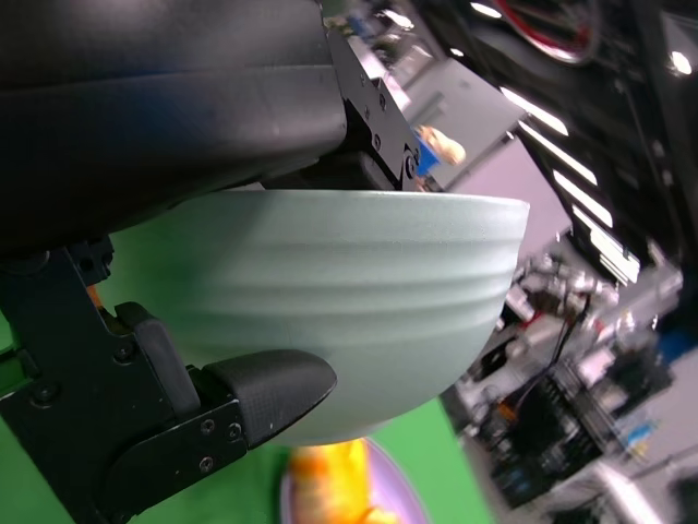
1. Depth reading at the point at (642, 379)?
A) 0.61 m
B) 2.56 m
C) 1.25 m
D) 0.30 m
B)
2. Could you work out the distance between the bowl at (360, 296) and the point at (92, 343)?
A) 0.10 m
B) 0.17 m
C) 0.05 m
C)
3. The point at (44, 436) and the bowl at (360, 296): which is further from the camera?
A) the point at (44, 436)
B) the bowl at (360, 296)
B)
4. whats closer to the camera the point at (573, 188) or the point at (92, 343)
A) the point at (92, 343)
B) the point at (573, 188)
A)
5. Depth estimate for the point at (620, 37), please.
A) 6.20 m
B) 3.23 m
B)
6. Straight-line distance, the point at (302, 73) to the point at (642, 379)?
A) 19.18 m
B) 10.47 m
C) 3.12 m
D) 5.72 m
C)
